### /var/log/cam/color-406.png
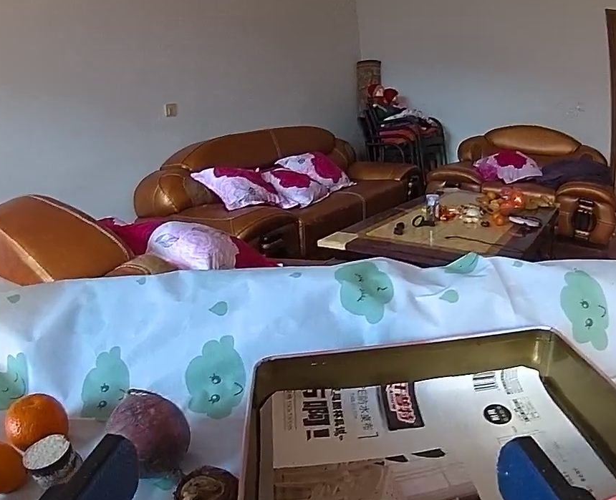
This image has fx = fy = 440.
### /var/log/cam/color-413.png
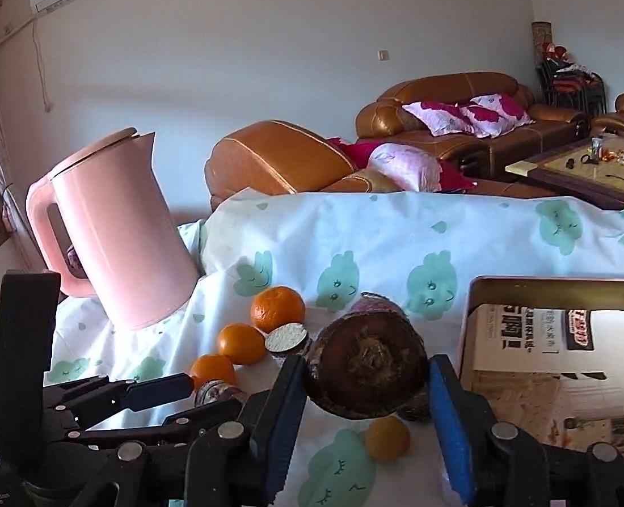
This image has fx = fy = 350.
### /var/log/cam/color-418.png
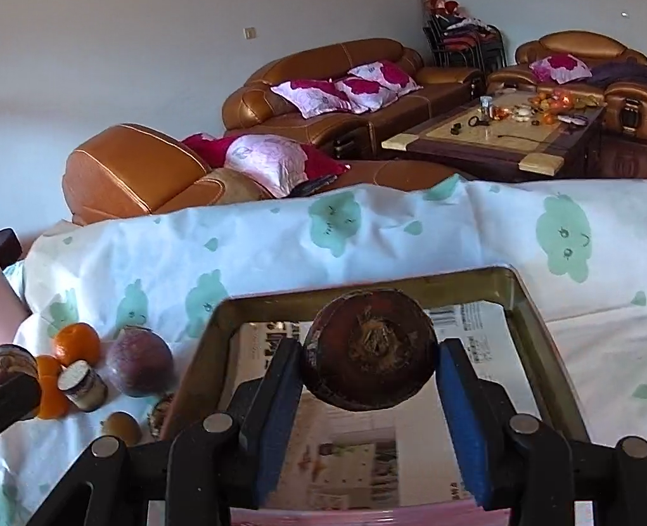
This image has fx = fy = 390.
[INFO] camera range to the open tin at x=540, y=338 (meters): 0.18
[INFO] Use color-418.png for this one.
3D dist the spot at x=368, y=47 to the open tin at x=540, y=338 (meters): 3.42
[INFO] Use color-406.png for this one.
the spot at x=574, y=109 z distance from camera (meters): 3.49
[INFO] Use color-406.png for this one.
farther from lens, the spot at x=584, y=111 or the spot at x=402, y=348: spot at x=584, y=111
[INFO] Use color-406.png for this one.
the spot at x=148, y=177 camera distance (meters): 2.63
